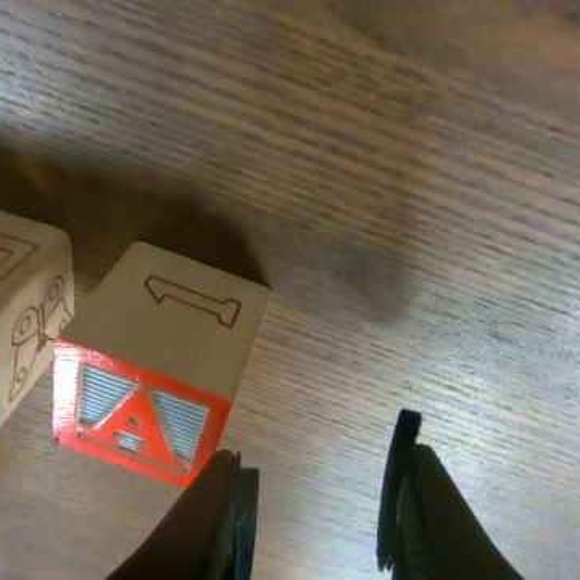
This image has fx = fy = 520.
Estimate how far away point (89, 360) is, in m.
0.08
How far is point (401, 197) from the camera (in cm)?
8.9
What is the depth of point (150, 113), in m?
0.09
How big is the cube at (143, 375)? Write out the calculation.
Real span ≈ 4.0 cm
Edges: (112, 461), (186, 258)
Apparent span = √((186 - 112)² + (461 - 258)²) = 216 px
